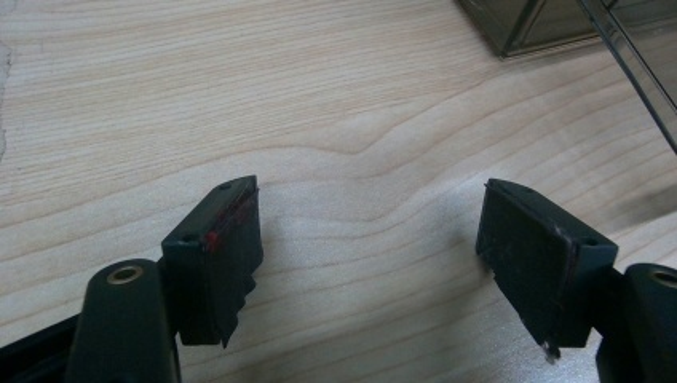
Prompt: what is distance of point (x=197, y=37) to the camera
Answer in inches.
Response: 6.5

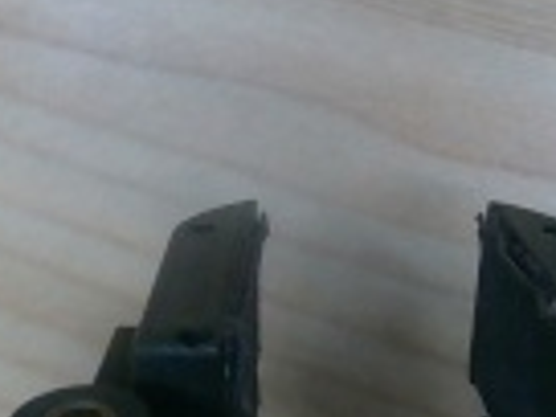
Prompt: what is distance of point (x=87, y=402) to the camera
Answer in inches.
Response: 2.8

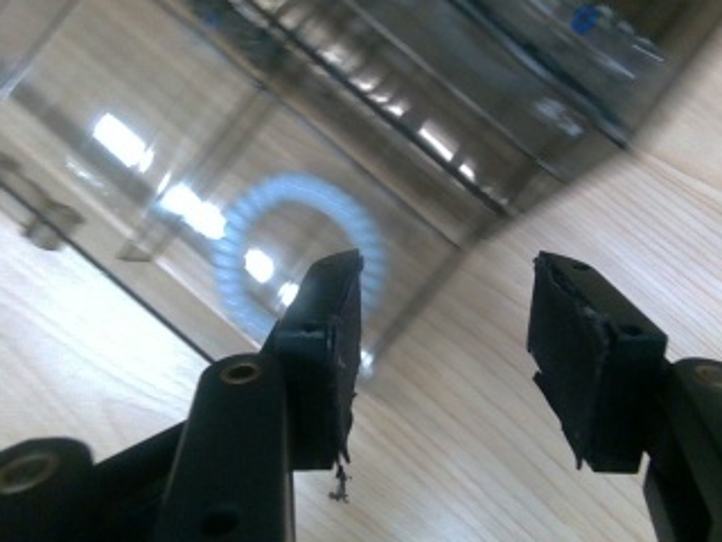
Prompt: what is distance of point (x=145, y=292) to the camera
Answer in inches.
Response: 7.4

